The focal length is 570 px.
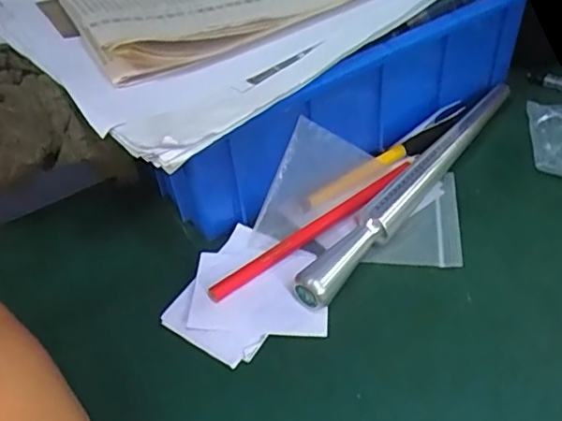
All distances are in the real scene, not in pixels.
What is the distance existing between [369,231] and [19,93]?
0.710 feet

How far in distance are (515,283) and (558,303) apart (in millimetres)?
23

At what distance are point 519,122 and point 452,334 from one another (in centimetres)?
18.5

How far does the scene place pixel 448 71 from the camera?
0.38 meters

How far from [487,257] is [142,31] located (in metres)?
0.24

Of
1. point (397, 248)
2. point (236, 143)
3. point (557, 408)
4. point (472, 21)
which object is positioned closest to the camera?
point (557, 408)

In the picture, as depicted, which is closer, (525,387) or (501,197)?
(525,387)

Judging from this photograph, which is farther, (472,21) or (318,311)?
(472,21)

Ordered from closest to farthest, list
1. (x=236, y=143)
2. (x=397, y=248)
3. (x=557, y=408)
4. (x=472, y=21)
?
(x=557, y=408)
(x=236, y=143)
(x=397, y=248)
(x=472, y=21)

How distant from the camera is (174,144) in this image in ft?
0.88

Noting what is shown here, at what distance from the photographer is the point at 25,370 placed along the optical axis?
21.8 centimetres

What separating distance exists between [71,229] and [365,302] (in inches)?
8.19

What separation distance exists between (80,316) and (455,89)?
0.29 m

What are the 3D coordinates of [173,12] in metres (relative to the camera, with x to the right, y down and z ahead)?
(-0.064, -0.118, 0.340)

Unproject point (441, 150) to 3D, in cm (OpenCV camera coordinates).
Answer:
(10.3, -3.9, 36.7)

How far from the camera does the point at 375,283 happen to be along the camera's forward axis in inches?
12.49

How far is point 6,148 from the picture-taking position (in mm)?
317

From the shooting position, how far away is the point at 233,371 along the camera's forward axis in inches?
11.39

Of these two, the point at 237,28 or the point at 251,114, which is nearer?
the point at 251,114

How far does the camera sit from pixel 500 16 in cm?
38.0

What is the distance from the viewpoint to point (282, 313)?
0.993 ft

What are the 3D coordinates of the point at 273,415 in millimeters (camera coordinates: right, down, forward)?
(-4, 98, 271)

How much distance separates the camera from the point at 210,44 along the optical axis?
0.32 meters
